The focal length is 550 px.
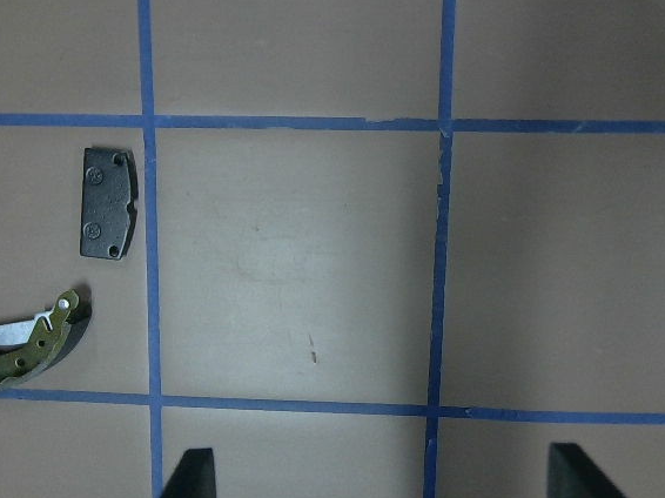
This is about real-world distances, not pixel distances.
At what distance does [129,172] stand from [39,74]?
104 millimetres

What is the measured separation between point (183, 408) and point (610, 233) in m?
0.38

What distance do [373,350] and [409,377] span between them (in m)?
0.04

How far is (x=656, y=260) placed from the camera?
436 millimetres

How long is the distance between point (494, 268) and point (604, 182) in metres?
0.11

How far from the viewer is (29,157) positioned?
45.2 centimetres

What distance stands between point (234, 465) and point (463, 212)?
29.4cm

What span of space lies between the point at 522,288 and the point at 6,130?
0.44 meters

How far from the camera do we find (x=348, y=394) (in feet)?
1.52

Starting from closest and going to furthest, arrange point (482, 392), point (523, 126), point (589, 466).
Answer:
point (589, 466), point (523, 126), point (482, 392)

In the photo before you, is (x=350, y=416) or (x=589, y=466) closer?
(x=589, y=466)

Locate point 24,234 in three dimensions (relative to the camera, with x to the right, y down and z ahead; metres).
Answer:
(-0.257, -0.012, 0.462)

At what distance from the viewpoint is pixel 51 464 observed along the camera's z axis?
490mm

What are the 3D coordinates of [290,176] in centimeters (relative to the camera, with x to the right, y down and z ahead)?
(-3.3, -5.8, 44.2)

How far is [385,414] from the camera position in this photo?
0.46 metres

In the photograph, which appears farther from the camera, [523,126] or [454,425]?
[454,425]

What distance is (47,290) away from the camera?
1.534ft

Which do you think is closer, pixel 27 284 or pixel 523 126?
pixel 523 126

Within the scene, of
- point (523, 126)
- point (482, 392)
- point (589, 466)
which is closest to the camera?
point (589, 466)

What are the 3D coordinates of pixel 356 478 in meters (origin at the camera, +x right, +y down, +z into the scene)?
(0.021, 0.200, 0.475)

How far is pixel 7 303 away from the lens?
0.47m

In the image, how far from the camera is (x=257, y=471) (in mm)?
480

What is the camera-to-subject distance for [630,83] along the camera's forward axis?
416 millimetres
